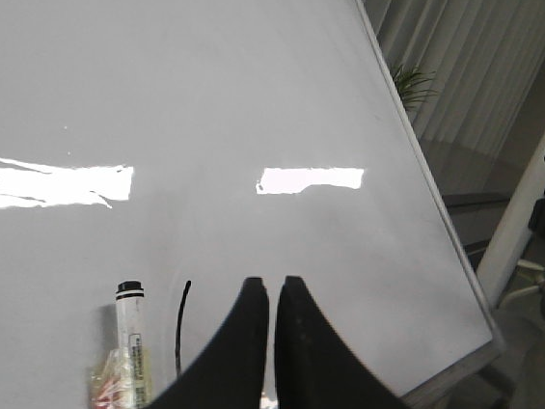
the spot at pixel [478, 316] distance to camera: 0.59 m.
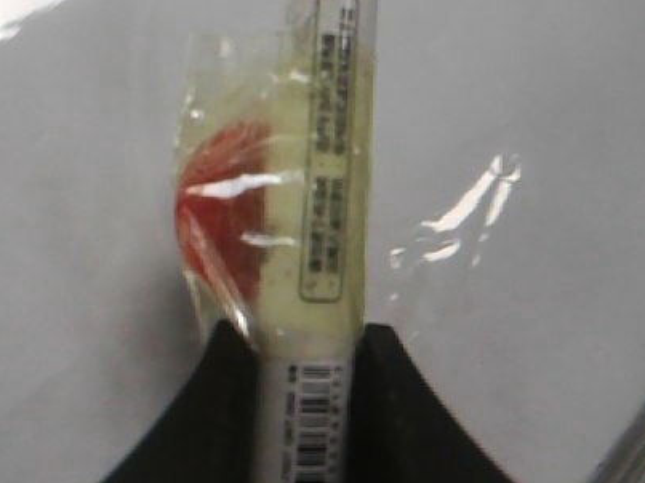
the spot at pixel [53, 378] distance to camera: 0.15 m.
